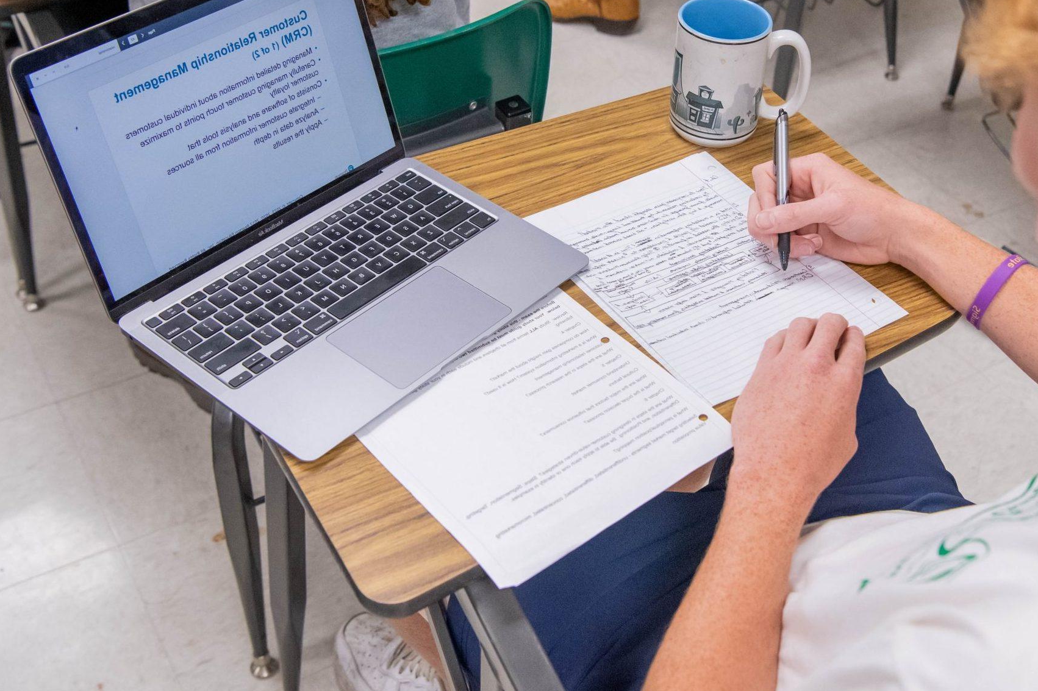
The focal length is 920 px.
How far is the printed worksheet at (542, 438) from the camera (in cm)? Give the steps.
Edge pixels: (434, 518), (655, 362)
Physical span ≈ 20.0 cm
Apparent span = √((655 - 434)² + (518 - 362)²) = 271 px
Depth = focal length × physical span / apparent span = 920 × 20.0 / 271 = 67.9 cm
